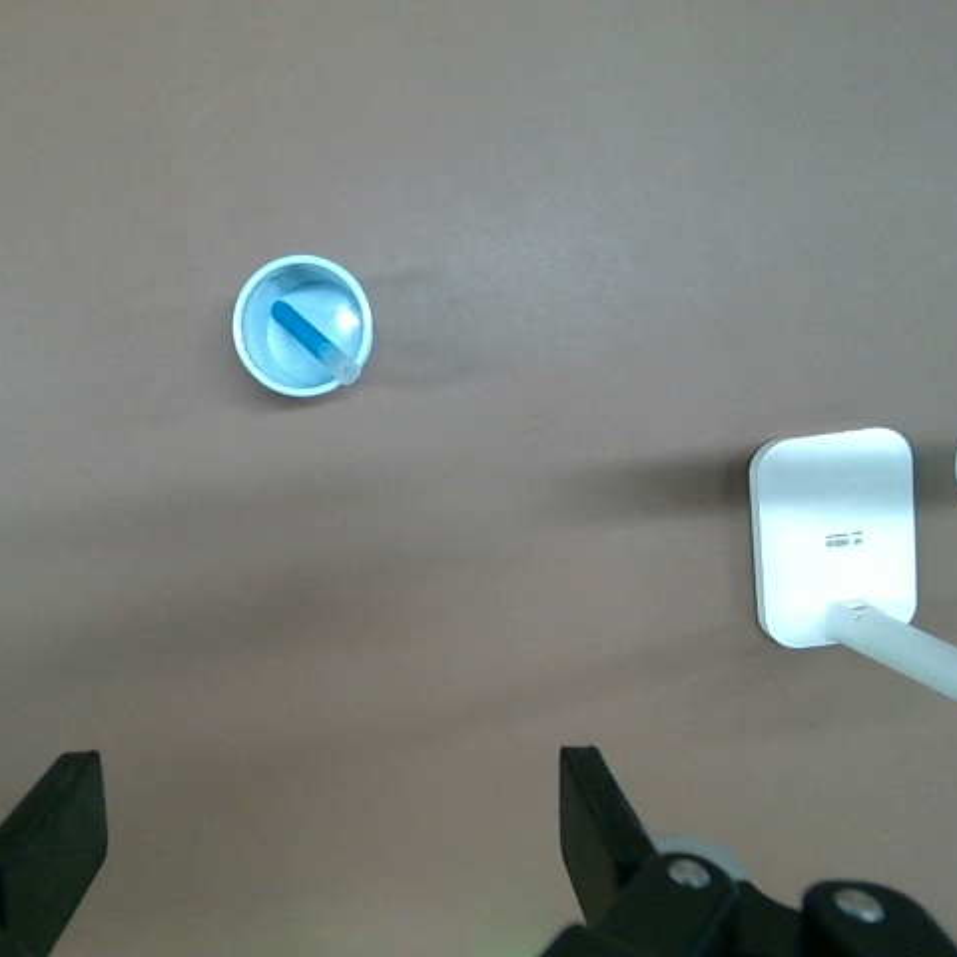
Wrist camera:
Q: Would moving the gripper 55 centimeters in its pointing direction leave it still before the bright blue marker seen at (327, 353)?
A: nope
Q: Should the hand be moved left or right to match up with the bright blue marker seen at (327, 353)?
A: left
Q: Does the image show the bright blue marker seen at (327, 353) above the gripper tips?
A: yep
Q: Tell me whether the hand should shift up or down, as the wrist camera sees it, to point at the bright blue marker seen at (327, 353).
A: up
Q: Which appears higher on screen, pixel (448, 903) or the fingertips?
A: the fingertips
